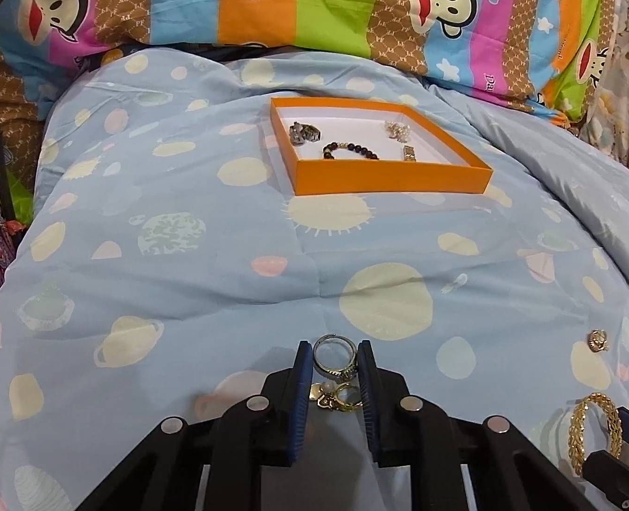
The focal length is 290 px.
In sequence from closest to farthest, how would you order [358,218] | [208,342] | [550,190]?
1. [208,342]
2. [358,218]
3. [550,190]

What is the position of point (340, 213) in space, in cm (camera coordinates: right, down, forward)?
(1.9, -3.1, 21.0)

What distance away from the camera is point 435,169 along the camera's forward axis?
23.3 cm

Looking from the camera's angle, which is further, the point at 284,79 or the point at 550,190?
the point at 284,79

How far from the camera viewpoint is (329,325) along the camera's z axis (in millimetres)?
145

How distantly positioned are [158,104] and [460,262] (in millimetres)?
491

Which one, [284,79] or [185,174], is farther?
[284,79]

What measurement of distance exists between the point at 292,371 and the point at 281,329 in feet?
0.15

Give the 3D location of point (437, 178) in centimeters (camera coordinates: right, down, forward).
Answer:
(11.2, -7.3, 24.0)

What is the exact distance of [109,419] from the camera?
94 millimetres

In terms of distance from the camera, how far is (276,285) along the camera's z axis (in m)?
0.16

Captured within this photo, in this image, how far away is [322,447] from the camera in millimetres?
100

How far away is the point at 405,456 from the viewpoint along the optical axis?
0.199 feet

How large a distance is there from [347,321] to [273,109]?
10.95 inches

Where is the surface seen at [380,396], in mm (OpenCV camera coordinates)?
(20, 44, 80)

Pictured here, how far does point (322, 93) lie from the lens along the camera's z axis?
14.65 inches

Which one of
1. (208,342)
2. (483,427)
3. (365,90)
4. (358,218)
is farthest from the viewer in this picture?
(365,90)

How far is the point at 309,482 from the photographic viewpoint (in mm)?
89

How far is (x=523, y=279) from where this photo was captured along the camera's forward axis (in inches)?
6.85

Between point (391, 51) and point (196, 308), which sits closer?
point (196, 308)

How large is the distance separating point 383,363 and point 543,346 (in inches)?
4.46

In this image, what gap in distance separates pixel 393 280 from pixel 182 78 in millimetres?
482

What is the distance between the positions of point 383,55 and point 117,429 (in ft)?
2.09
